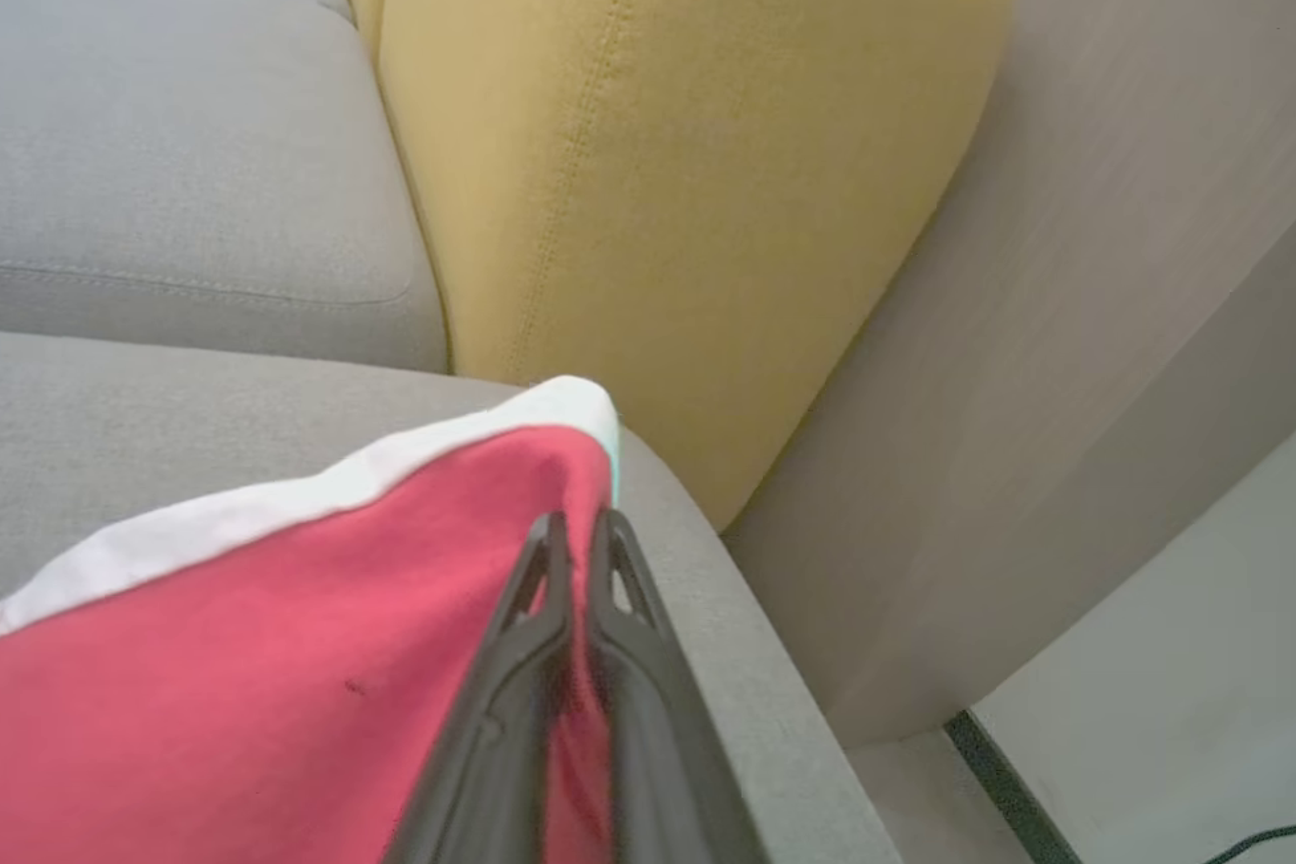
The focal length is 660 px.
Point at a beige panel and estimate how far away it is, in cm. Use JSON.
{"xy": [1117, 279], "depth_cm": 39.6}
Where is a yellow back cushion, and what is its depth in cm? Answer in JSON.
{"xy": [679, 174], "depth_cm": 39.6}
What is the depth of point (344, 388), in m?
0.332
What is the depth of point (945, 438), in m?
0.501
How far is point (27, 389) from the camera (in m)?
0.259
